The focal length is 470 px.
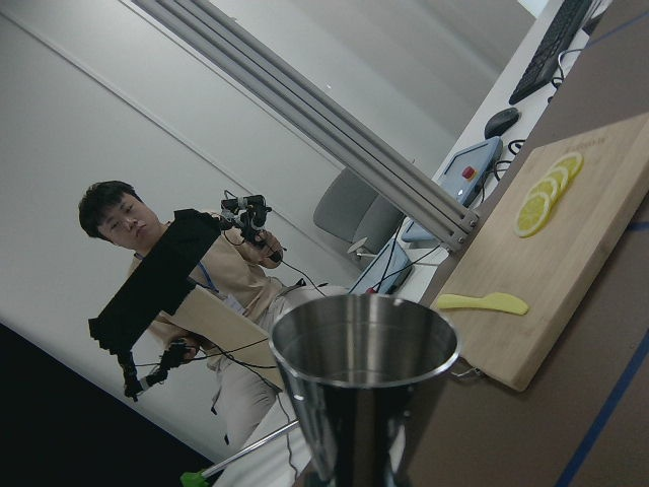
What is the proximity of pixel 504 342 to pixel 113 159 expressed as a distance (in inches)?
94.66

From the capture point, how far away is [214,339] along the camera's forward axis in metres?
1.269

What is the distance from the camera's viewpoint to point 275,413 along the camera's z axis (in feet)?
4.341

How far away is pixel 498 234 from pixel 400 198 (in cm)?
15.6

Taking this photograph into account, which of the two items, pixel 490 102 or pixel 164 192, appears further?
pixel 164 192

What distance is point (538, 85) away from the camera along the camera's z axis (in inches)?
46.36

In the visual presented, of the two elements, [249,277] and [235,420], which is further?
[249,277]

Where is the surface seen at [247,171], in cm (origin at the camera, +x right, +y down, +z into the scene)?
(-42.6, -41.0, 260.8)

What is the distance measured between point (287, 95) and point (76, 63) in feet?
7.326

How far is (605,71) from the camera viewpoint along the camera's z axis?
692 millimetres

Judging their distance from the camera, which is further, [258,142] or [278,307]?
[258,142]

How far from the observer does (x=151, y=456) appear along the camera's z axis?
91.82 inches

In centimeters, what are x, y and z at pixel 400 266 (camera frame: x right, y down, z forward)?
(18.4, 4.9, 115.5)

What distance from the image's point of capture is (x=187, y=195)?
252.1 centimetres

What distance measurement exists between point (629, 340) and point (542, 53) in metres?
1.137

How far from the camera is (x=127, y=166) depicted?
8.048 ft

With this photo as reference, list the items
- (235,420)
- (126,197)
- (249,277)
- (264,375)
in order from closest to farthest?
(264,375) < (235,420) < (126,197) < (249,277)

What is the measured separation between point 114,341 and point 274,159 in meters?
1.629

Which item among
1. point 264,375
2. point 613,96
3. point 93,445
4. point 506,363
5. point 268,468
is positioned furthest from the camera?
point 93,445

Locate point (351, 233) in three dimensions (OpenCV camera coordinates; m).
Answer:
(0.141, -0.066, 2.526)

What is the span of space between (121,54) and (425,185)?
2.323 meters

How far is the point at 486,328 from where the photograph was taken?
51.6cm

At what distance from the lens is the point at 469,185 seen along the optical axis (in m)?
1.099
